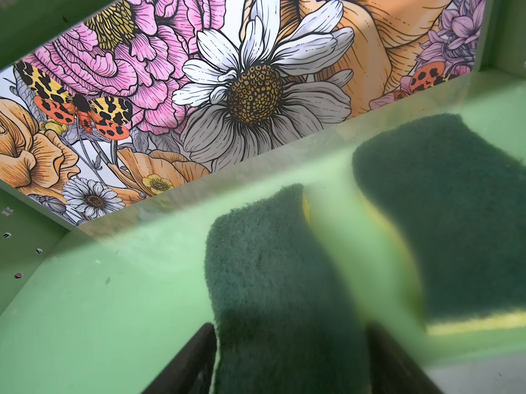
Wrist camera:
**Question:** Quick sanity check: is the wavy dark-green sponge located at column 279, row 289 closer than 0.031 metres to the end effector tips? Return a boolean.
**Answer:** True

